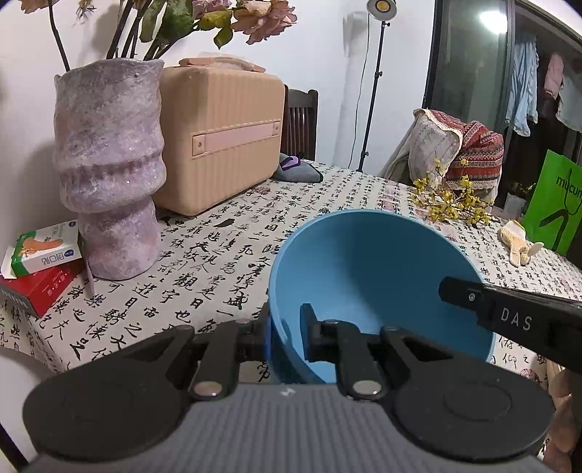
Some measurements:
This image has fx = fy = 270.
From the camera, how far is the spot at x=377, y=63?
Approximately 146.2 cm.
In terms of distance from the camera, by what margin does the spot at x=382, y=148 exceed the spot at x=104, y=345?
Approximately 159.1 cm.
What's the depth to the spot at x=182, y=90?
Approximately 30.8 cm.
